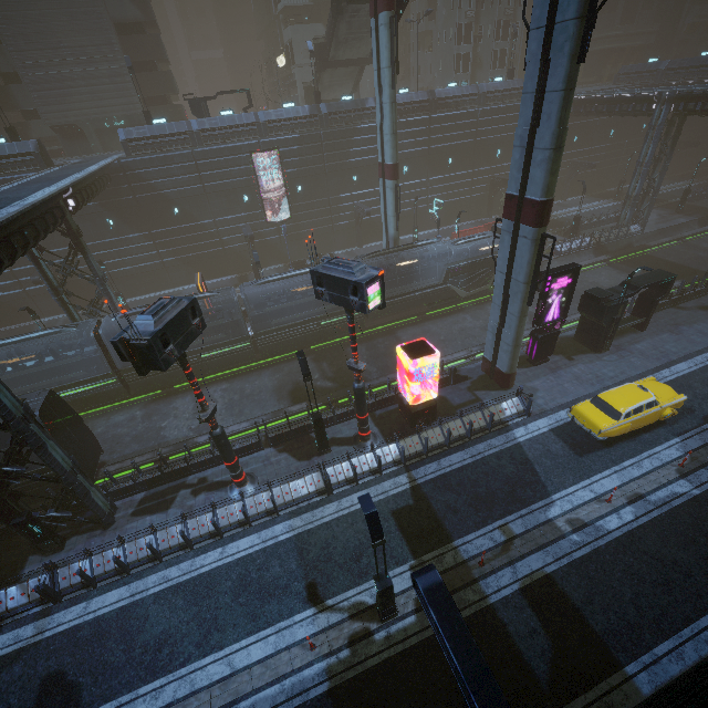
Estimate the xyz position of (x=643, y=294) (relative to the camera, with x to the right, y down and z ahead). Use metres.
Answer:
(18.39, -3.76, 22.50)

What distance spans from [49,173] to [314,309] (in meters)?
21.0

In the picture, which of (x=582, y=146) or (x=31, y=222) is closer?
(x=31, y=222)

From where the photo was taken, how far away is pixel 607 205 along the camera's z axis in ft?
148

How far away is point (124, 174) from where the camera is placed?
1215 inches

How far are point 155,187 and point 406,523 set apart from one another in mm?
34543

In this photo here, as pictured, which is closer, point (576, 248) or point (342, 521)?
point (342, 521)

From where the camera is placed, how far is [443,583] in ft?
27.1

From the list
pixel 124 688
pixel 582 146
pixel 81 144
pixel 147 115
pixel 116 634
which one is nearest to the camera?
pixel 124 688

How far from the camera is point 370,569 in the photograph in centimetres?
1327

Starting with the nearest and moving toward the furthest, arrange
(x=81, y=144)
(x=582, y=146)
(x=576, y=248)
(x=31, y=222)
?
(x=31, y=222) → (x=576, y=248) → (x=81, y=144) → (x=582, y=146)

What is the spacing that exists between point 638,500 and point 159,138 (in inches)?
1614

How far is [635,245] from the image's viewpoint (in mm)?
36156

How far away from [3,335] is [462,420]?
40271 mm

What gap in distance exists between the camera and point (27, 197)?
52.7 feet

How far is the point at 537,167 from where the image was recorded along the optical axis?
13914 millimetres

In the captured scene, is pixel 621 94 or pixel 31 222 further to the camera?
pixel 621 94

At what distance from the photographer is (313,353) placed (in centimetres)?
2692

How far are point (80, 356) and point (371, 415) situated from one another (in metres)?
17.5

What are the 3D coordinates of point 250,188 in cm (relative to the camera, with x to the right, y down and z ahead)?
(-1020, -1631, 3491)

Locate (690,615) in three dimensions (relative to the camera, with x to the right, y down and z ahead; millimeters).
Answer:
(10683, 8297, 11227)

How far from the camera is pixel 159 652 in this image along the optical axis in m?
11.8

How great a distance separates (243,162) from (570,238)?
33.5 meters
